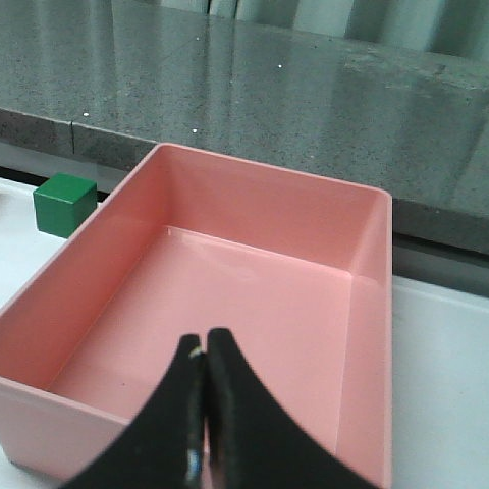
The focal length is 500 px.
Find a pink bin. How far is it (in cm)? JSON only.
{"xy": [206, 241], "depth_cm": 55.2}
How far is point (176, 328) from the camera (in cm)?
44.1
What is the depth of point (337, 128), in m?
0.624
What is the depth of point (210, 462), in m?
0.094
